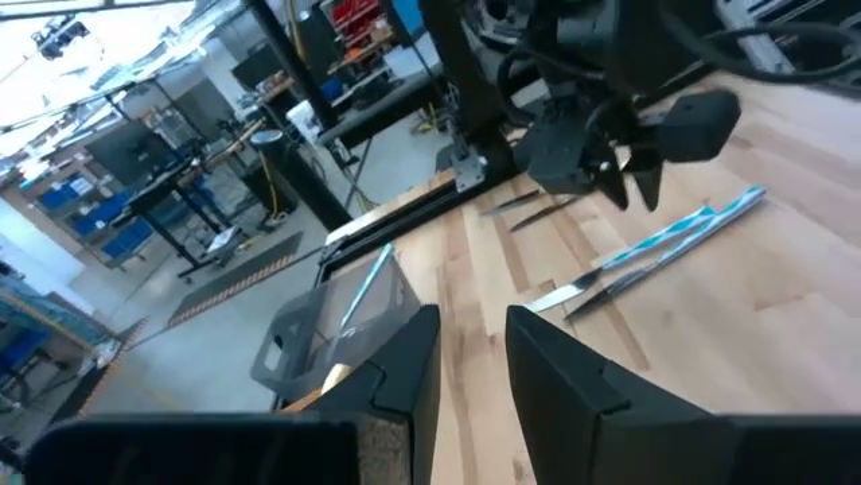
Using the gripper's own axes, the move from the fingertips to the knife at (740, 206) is 29 centimeters to the right, 5 centimeters down and 31 centimeters forward.
